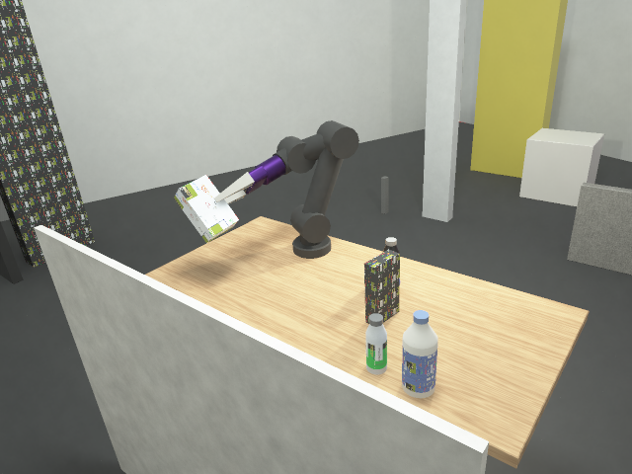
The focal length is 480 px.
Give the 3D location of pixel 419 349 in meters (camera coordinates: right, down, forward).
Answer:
(0.201, 0.218, 0.934)

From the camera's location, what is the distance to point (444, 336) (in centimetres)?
116.2

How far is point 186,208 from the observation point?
137.2 cm

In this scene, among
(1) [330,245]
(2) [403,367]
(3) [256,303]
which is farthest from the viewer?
(1) [330,245]

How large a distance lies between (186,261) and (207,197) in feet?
1.046

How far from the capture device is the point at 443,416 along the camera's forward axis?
37.15 inches

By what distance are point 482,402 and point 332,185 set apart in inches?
30.87

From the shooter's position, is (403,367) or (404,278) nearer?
(403,367)

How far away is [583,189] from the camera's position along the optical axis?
98.44 inches

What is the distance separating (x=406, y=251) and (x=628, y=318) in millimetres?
1173

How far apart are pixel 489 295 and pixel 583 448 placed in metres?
0.757

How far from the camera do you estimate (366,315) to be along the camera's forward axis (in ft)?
3.995

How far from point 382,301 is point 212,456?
1.747ft

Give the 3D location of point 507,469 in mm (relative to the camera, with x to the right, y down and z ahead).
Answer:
(620, 755, 1554)

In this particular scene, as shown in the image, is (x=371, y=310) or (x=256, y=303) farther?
(x=256, y=303)

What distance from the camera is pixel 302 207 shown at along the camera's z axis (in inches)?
61.50

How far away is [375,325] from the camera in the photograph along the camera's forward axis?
3.313ft

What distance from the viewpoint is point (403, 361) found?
3.222 ft

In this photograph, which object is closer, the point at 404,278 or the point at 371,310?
the point at 371,310

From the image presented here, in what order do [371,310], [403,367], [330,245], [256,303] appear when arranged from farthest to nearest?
[330,245], [256,303], [371,310], [403,367]

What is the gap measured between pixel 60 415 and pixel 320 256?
125.9 centimetres

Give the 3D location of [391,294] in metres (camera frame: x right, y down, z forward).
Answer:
(0.191, 0.146, 1.212)

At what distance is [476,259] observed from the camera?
2773 millimetres
